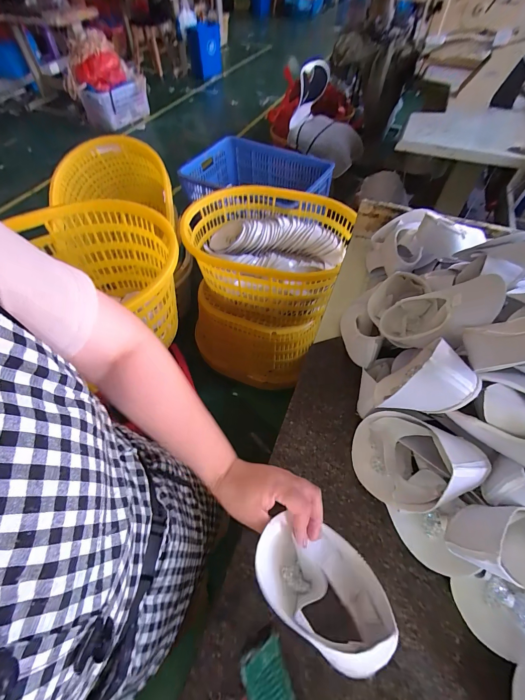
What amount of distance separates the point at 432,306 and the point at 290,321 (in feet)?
2.215

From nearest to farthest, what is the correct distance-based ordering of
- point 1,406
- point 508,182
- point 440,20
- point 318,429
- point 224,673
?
point 1,406 → point 224,673 → point 318,429 → point 440,20 → point 508,182

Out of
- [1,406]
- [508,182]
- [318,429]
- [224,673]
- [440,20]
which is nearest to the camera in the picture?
[1,406]

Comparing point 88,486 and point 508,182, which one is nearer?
point 88,486

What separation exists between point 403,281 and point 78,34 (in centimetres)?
268.3

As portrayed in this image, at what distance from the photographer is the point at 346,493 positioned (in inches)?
17.27

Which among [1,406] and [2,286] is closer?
[1,406]

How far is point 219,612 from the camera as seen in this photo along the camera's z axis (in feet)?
1.210

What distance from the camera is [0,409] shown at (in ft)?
0.499

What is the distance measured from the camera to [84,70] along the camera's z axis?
6.608ft

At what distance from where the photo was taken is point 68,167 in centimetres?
114.8

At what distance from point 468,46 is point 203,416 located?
5.914 ft

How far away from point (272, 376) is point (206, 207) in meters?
0.735

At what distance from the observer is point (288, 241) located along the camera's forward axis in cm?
114.5

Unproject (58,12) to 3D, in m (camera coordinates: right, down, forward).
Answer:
(-1.203, -1.990, 1.786)

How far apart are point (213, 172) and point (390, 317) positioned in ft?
4.822

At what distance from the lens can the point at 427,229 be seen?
0.572 meters

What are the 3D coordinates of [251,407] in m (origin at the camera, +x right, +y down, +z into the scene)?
(-0.050, 0.265, 1.399)

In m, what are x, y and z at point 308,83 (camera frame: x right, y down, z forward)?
(0.242, -1.404, 1.597)

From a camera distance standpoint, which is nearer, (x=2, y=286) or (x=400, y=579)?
(x=2, y=286)

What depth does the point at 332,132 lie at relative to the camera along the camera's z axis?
1.693m

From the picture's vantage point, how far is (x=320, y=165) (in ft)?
4.388

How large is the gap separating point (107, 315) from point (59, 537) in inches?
7.88
